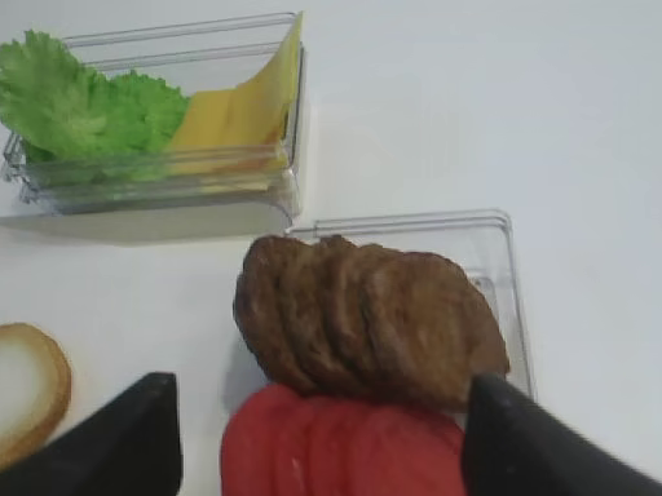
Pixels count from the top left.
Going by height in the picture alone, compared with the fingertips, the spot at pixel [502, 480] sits lower.
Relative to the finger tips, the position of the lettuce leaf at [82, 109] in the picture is higher.
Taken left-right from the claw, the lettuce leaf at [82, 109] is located 17.3cm left.
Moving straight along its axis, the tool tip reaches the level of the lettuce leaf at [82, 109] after 37.4cm.
